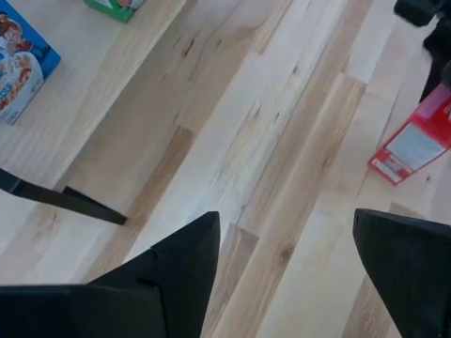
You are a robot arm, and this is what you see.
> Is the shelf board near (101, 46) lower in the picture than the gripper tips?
no
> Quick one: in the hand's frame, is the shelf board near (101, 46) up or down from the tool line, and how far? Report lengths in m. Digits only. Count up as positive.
0.069
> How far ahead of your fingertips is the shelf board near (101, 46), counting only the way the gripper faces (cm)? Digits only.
18.8
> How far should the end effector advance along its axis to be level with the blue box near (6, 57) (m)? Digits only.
0.127
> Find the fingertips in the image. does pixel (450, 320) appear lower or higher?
lower
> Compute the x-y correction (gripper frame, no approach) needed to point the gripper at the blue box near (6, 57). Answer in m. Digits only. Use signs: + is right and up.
(-0.187, 0.059)
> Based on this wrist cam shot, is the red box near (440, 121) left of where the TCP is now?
no
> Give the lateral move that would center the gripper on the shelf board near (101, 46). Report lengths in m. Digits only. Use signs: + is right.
-0.148
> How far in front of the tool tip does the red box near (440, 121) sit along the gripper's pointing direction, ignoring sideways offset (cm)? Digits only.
16.8
